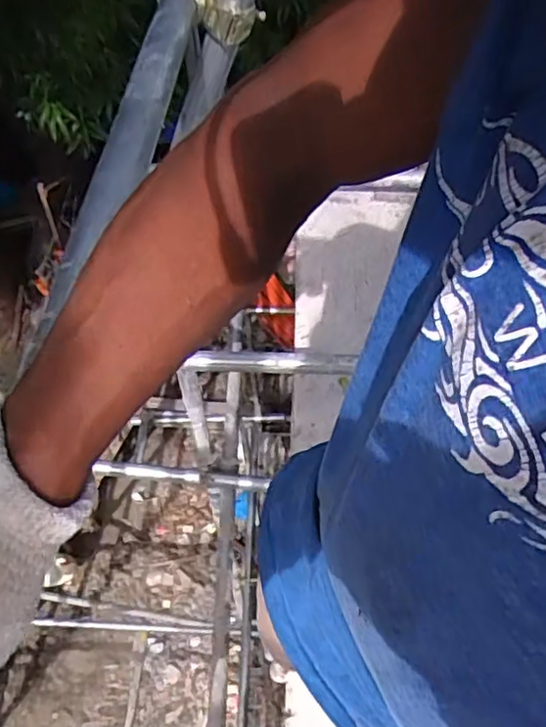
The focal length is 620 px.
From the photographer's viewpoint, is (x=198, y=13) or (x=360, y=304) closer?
(x=198, y=13)

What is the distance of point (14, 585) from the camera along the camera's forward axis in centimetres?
25.4

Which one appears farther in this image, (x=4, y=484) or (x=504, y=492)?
(x=4, y=484)

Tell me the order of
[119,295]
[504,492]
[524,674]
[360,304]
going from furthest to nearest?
[360,304] → [119,295] → [524,674] → [504,492]

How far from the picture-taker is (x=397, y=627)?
0.300 m

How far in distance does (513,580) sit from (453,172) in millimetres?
139

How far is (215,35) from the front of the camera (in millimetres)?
789

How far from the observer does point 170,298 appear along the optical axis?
282mm

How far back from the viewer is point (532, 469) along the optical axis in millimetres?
178

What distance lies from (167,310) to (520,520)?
17.0 cm

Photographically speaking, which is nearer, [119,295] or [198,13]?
[119,295]

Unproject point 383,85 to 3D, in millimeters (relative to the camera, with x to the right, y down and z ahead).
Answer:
(40, -101, 225)

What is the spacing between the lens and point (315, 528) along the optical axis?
0.459 m

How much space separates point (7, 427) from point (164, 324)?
0.262ft

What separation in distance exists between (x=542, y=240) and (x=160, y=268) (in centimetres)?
16.9

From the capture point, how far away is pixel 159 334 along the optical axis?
28.4cm

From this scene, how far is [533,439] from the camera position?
0.175m

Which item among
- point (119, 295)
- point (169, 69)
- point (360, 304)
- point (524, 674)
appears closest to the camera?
point (524, 674)

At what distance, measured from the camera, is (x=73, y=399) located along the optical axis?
0.271m

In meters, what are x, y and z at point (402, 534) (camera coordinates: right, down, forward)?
(0.056, 0.073, 0.269)

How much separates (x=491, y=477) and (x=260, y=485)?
1.698m

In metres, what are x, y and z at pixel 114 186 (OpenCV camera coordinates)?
(-0.145, -0.162, 0.572)
